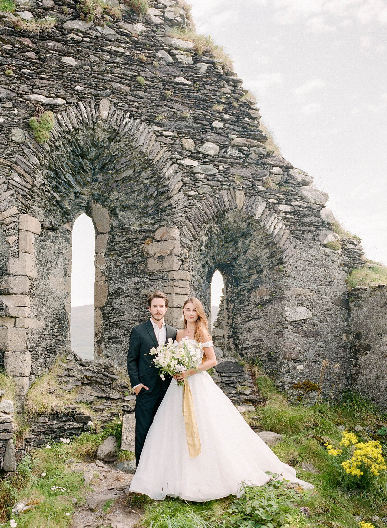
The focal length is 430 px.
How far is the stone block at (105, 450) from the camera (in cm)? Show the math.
Edge pixels: (109, 436), (109, 461)
Physical span ~ 35.4 cm
Span in the image = 461 - 436 = 25 px
Depth = focal length * physical span / span in the image = 430 * 35.4 / 25 = 608.9 cm
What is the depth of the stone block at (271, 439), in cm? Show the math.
Edge pixels: (256, 434), (283, 439)
Physical span ~ 39.9 cm
Span in the image = sqrt((283 - 256)**2 + (439 - 434)**2) = 27 px
Depth = focal length * physical span / span in the image = 430 * 39.9 / 27 = 635.4 cm
